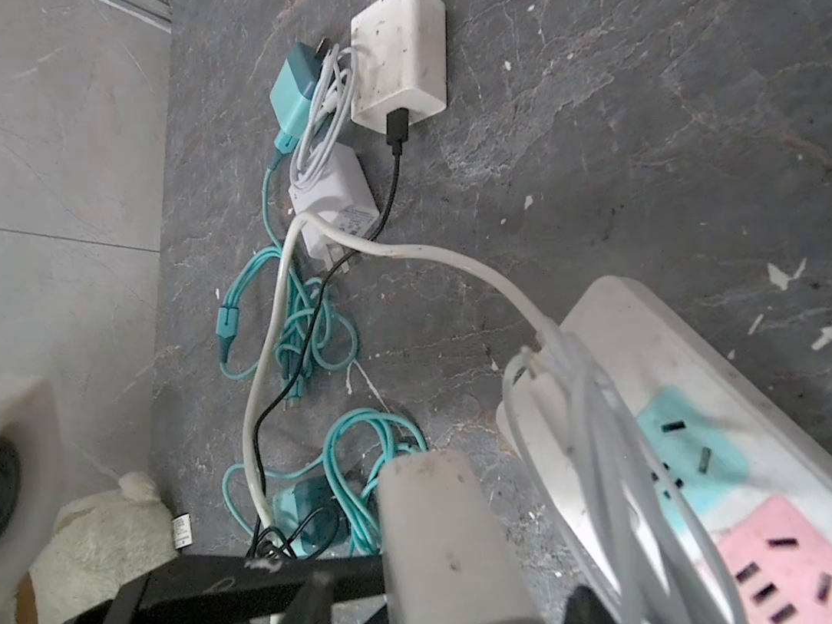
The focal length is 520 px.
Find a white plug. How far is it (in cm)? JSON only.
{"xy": [401, 25], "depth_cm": 27.4}
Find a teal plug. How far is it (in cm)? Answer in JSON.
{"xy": [293, 89], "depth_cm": 35.0}
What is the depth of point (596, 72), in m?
0.231
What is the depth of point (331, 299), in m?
0.353
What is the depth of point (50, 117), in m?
0.559
